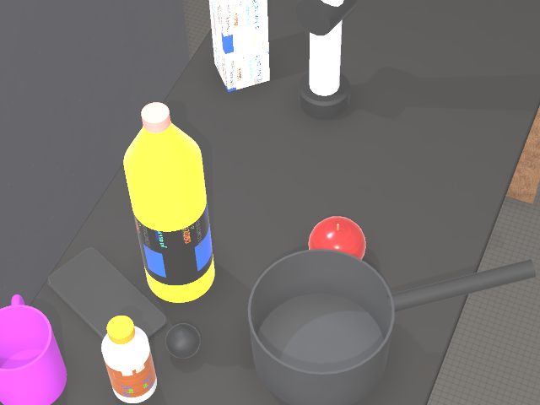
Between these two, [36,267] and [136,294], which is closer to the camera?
[136,294]

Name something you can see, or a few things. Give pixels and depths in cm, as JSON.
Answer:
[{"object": "bottle", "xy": [170, 207], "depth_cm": 121.9}, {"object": "phone", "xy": [104, 294], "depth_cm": 137.7}]

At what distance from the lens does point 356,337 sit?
1336mm

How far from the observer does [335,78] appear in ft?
4.990

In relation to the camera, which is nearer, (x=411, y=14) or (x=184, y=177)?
(x=184, y=177)

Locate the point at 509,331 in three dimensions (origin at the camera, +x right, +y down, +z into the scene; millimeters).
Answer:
(475, 256, 2154)

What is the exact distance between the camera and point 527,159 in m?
2.244

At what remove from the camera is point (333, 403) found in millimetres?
1268

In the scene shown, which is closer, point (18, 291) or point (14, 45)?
point (14, 45)

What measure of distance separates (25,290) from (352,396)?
970mm

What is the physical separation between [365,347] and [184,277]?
0.238 meters

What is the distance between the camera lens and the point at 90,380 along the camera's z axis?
131.3 cm

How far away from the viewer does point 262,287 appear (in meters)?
1.300

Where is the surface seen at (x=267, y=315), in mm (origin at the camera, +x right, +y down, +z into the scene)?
(-3, 142, 1358)

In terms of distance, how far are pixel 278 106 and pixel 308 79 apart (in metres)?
0.060

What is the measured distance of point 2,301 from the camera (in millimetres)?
1986

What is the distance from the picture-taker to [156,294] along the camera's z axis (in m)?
1.384

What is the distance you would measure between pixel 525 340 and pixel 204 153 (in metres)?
0.921
